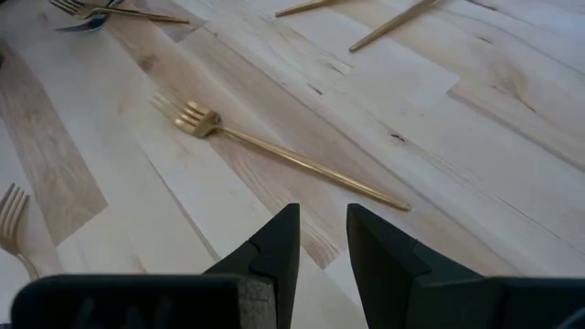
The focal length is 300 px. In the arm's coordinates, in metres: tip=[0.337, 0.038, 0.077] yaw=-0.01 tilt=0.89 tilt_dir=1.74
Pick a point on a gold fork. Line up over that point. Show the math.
Gold fork: at (284, 154)
Where the gripper would land: (343, 262)
Offset right in the image ≈ -0.037 m
Offset up in the image ≈ 0.078 m
Image right, in the arm's axes = (cos(yaw), sin(yaw)) = (cos(-0.01), sin(-0.01)) = (1.000, -0.010)
Image up, in the arm's axes = (-sin(yaw), cos(yaw)) = (0.010, 1.000)
Move = offset right · image right + offset up · image up = -0.037 · (1.000, -0.010) + 0.078 · (0.010, 1.000) = (-0.036, 0.078) m
New position = tip + move = (0.337, 0.038) + (-0.036, 0.078) = (0.301, 0.116) m
Length of the move = √((-0.036)² + 0.078²) = 0.086 m
Lined up before the move (within 0.02 m)? 0.086 ≥ 0.02, so no
